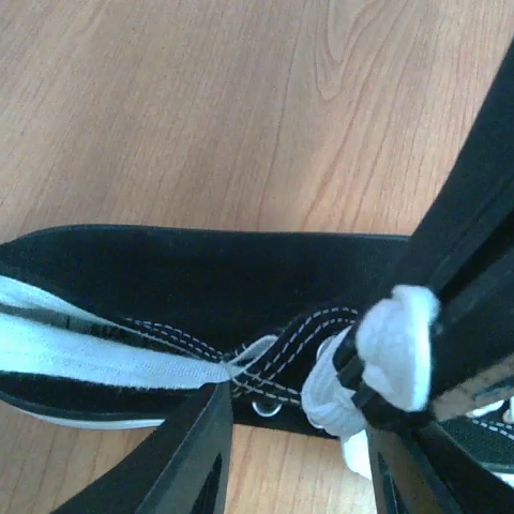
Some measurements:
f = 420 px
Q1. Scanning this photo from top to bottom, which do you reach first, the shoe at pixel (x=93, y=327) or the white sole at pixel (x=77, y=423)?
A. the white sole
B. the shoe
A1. B.

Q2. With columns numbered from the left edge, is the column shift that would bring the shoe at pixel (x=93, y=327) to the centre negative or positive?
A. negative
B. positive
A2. B.

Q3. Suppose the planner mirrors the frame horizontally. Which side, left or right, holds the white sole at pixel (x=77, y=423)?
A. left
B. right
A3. B.

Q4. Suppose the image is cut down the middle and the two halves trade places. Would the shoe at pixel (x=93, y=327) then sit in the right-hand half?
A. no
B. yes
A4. B.

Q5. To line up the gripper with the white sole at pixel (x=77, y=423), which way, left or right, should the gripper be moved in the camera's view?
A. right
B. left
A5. B.

